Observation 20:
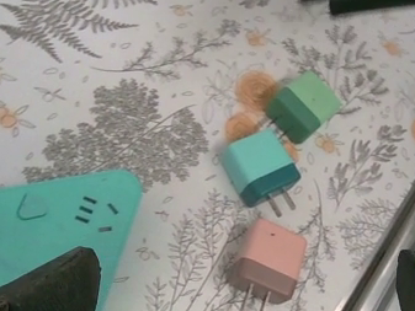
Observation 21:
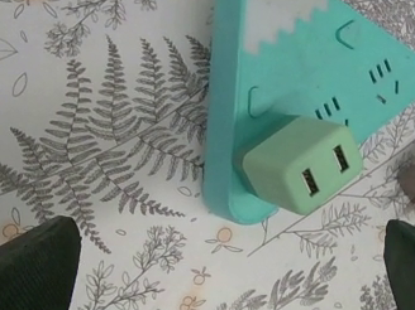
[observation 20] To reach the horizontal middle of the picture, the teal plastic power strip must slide right.
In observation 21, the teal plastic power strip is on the right.
